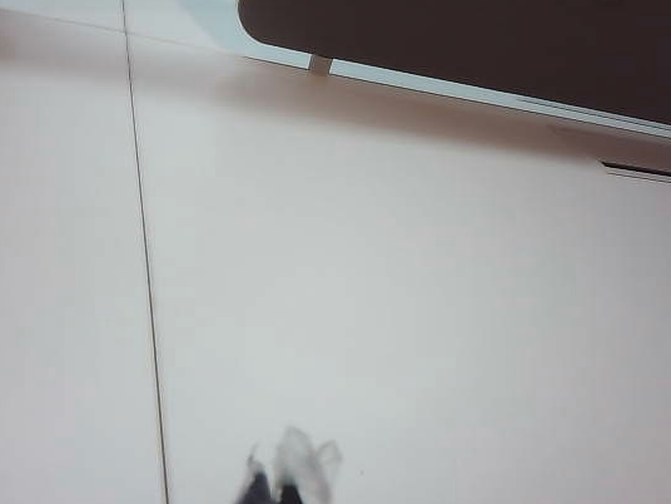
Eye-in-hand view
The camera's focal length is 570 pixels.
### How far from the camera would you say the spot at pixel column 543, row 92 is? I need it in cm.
72.2 cm

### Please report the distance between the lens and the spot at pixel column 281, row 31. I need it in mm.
581 mm

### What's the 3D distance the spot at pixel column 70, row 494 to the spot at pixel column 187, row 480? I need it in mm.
41 mm

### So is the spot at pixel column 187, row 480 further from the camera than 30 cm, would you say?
no

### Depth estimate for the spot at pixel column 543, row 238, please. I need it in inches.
18.7 in

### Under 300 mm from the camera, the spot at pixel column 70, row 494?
yes

